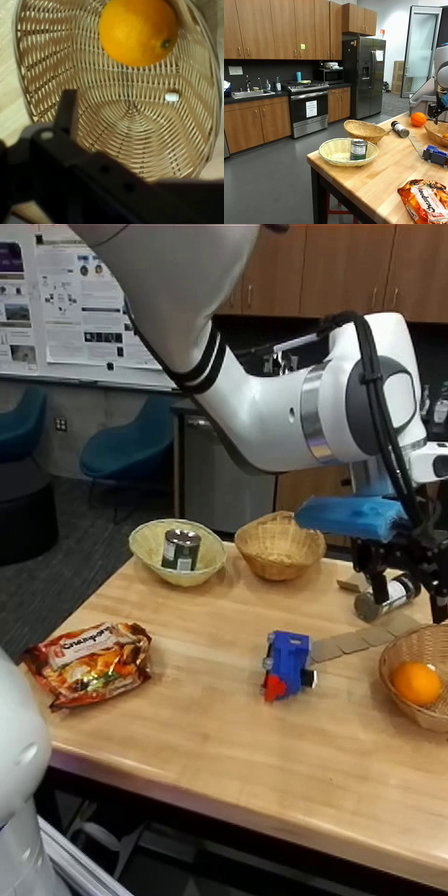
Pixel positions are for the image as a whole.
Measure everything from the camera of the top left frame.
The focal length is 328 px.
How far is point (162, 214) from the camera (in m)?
0.072
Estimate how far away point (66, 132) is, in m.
0.123
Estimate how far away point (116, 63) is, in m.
0.297
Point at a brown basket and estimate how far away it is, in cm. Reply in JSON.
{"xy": [130, 143], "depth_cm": 32.0}
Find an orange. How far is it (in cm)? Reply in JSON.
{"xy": [138, 27], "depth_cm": 21.6}
